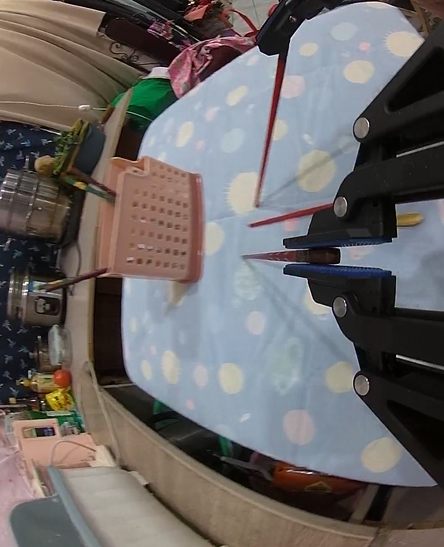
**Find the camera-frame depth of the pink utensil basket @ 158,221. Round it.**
about 34 cm

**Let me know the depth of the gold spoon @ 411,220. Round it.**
about 19 cm

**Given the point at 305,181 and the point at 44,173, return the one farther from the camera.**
the point at 44,173

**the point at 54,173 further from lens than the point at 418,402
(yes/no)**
yes

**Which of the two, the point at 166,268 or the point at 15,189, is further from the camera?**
the point at 15,189

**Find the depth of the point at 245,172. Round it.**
about 34 cm

